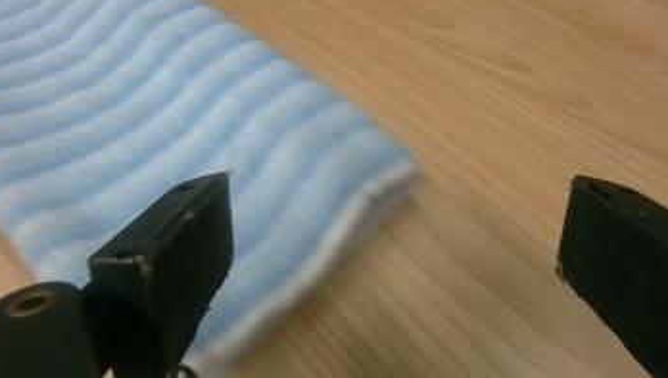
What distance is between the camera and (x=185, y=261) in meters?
0.076

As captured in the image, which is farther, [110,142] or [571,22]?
[571,22]

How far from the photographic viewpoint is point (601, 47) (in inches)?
8.90

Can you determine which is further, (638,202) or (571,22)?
(571,22)

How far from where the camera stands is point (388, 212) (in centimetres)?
17.6

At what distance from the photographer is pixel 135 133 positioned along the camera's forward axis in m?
0.200

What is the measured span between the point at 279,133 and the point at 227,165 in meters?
0.028

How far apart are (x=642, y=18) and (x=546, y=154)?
132mm

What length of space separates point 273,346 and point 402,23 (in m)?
0.185

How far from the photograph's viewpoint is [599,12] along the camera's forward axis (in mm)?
242

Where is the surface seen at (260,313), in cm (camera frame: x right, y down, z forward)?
(-2.7, 4.6, 15.6)

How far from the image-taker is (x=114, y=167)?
190 mm

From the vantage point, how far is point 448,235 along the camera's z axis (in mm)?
170

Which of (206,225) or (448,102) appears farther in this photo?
(448,102)

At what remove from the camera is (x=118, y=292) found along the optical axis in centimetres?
6.6

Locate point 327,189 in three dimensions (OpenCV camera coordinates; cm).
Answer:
(-0.3, 0.0, 18.1)

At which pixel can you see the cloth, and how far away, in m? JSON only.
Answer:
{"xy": [139, 112], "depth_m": 0.206}
